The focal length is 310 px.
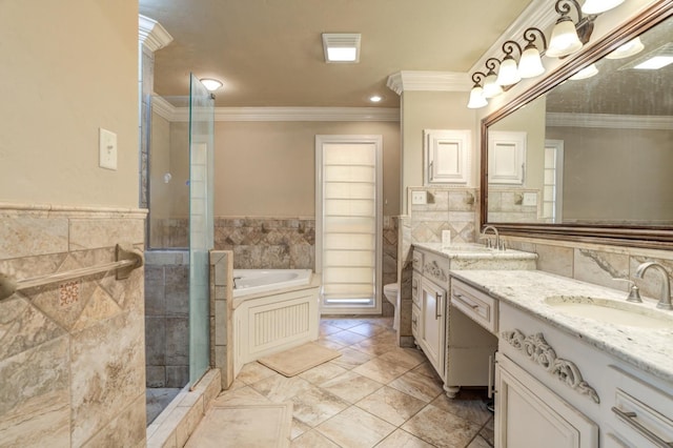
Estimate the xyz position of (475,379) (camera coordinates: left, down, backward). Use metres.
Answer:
(-0.86, 0.96, -1.91)

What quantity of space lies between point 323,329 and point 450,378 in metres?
1.55

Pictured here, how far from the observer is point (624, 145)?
133 centimetres

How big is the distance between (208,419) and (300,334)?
1.12 metres

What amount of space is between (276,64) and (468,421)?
282cm

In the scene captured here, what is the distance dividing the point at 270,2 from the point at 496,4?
1332 mm

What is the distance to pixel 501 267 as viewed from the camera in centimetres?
181

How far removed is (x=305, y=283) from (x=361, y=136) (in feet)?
6.05

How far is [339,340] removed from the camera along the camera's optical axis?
2.92 meters

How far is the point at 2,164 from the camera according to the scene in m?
0.67

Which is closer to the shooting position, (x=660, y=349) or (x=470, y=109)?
(x=660, y=349)

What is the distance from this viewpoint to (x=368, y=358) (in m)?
2.54

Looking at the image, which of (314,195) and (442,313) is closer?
(442,313)

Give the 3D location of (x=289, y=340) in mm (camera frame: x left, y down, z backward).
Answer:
(410, 1019, -2705)

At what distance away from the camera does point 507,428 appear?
1.17m

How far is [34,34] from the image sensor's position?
2.40ft

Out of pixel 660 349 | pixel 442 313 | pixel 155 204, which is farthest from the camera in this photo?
pixel 155 204

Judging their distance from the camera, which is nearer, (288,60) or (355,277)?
(288,60)

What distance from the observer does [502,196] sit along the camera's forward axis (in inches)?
91.8

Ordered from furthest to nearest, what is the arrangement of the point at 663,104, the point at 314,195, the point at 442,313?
the point at 314,195
the point at 442,313
the point at 663,104

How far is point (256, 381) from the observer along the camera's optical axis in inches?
86.3

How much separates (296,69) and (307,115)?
995 millimetres

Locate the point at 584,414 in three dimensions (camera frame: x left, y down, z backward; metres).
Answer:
(-0.64, 0.49, -0.80)
